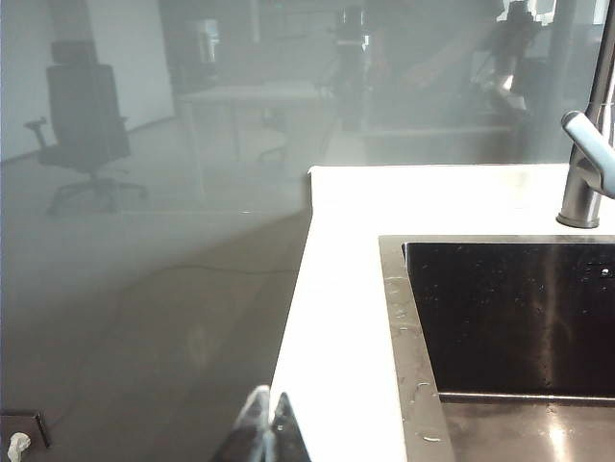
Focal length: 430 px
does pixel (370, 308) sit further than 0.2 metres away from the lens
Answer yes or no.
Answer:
yes
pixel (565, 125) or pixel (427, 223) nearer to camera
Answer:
pixel (565, 125)
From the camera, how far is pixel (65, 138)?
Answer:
0.634 metres
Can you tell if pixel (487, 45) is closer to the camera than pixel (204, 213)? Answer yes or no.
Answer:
yes
